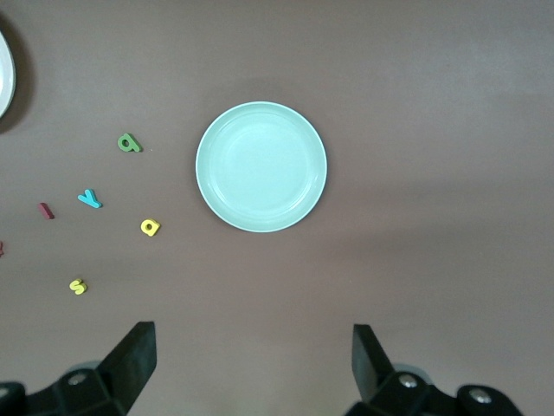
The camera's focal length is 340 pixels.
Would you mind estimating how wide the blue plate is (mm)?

around 198 millimetres

